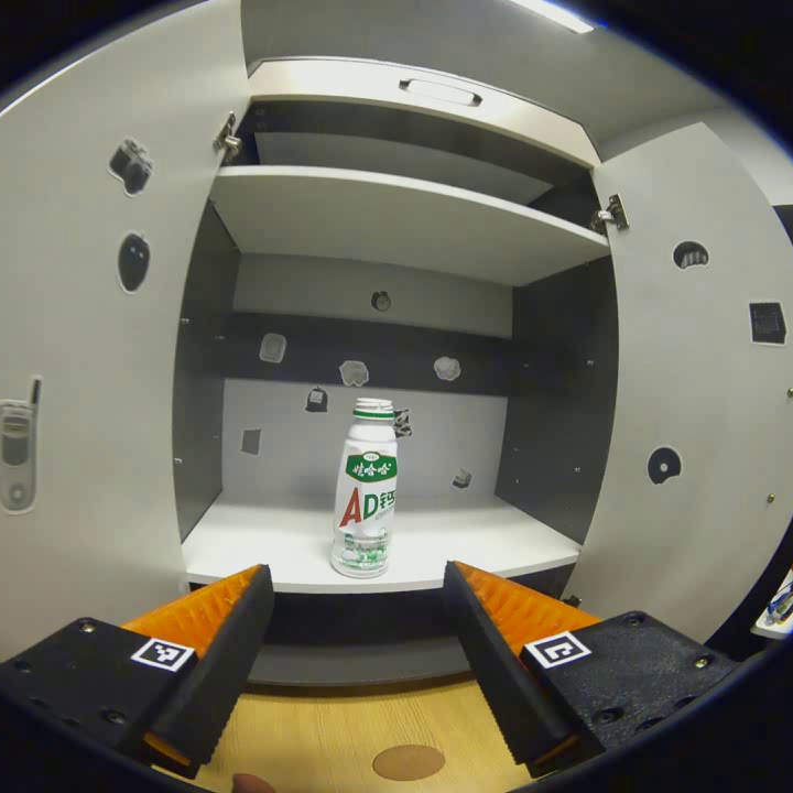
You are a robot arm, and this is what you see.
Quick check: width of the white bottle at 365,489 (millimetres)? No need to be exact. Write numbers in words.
Fifty-three millimetres.

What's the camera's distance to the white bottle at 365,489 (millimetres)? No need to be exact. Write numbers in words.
Two hundred ninety-nine millimetres.

